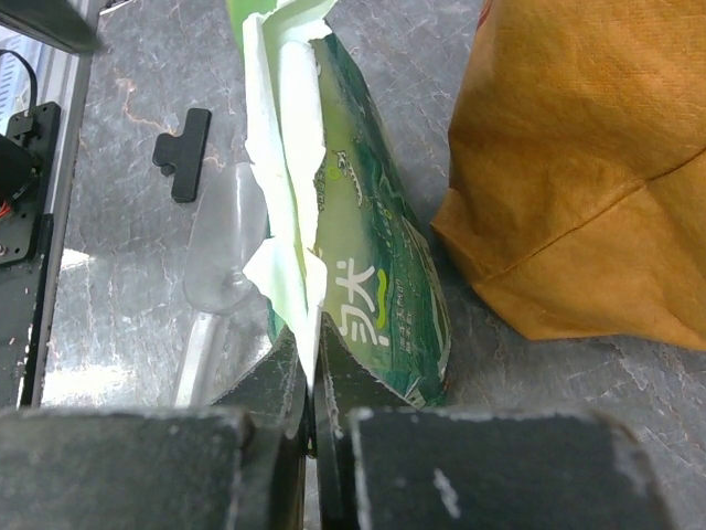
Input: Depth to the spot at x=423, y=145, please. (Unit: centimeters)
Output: Close to 38.7 centimeters.
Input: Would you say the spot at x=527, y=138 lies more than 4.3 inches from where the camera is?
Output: yes
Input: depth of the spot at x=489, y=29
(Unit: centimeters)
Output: Estimated at 23.9 centimeters.
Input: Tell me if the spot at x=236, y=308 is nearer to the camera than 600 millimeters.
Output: yes
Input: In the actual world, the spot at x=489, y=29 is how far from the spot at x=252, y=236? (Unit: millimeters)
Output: My estimate is 233 millimeters.
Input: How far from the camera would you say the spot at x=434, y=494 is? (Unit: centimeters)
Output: The depth is 3.1 centimeters.
